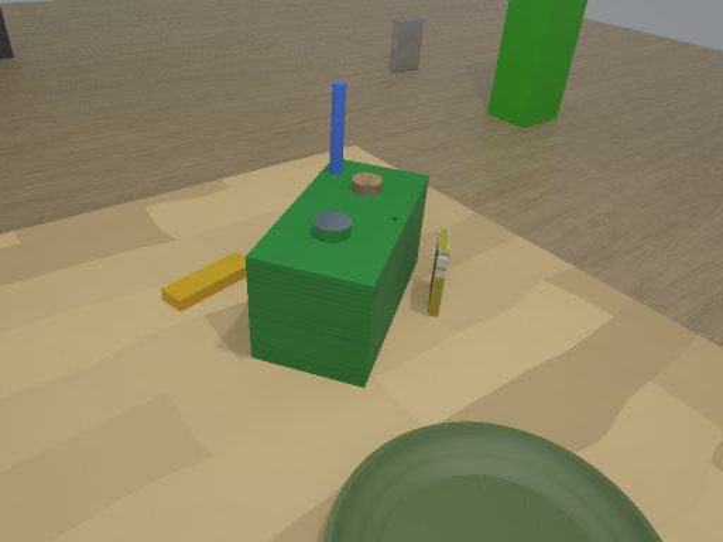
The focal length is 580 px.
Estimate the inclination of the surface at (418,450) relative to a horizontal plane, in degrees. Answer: 31
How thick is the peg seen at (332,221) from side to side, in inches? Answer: 0.9
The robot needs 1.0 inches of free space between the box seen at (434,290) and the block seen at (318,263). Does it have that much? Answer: no
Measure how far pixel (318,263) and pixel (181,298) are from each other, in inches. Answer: 5.1
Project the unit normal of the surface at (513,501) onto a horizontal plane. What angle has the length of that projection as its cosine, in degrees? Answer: 90
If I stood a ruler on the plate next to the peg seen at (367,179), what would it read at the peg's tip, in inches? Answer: 0.3
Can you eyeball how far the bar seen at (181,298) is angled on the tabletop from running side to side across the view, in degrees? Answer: 50
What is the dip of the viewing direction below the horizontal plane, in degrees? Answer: 35
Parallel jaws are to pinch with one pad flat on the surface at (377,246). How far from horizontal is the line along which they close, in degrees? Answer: 90
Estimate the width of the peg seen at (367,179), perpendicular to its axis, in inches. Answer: 0.8
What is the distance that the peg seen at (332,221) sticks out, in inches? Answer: 0.3
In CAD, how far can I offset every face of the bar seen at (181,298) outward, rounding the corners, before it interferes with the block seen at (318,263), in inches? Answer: 1.6
